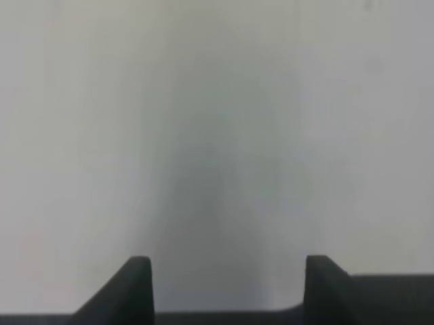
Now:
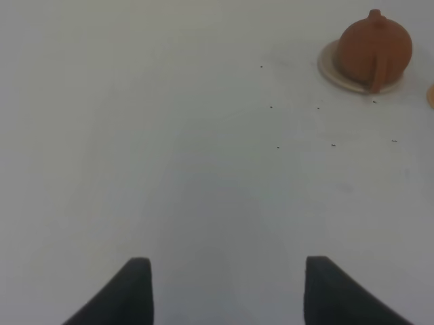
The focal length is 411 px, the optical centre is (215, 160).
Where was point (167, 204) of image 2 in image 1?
[152, 97]
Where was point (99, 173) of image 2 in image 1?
[66, 55]
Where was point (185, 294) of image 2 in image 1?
[178, 203]
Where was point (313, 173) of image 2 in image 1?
[330, 55]
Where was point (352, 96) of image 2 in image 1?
out of view
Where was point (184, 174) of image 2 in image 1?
[172, 57]
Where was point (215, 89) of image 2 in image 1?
out of view
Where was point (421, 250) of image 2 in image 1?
out of view
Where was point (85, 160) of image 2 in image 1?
[47, 38]
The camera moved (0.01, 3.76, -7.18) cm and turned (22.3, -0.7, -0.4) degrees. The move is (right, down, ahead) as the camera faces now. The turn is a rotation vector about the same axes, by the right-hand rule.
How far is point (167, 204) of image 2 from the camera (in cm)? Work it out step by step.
Match in image 1: (152, 97)
Lens distortion: small
Without the rotation = (152, 97) rotated by (-22.3, 0.7, 0.4) degrees = (156, 259)
Disparity in y = 259 - 204 = 55 px
Pixels from centre = 259 - 160 = 99 px
Depth = (focal length * move down - pixels from centre * move ahead) / disparity = (411 * 3.76 - 99 * (-7.18)) / 55 = (1545.36 - (-710.82)) / 55 = 2256.18 / 55 = 41.0 cm
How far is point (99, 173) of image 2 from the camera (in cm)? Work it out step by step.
Match in image 1: (66, 55)
Lens distortion: small
Without the rotation = (66, 55) rotated by (-22.3, 0.7, 0.4) degrees = (75, 217)
Disparity in y = 217 - 173 = 44 px
Pixels from centre = 217 - 160 = 57 px
Depth = (focal length * move down - pixels from centre * move ahead) / disparity = (411 * 3.76 - 57 * (-7.18)) / 44 = (1545.36 - (-409.26)) / 44 = 1954.62 / 44 = 44.4 cm
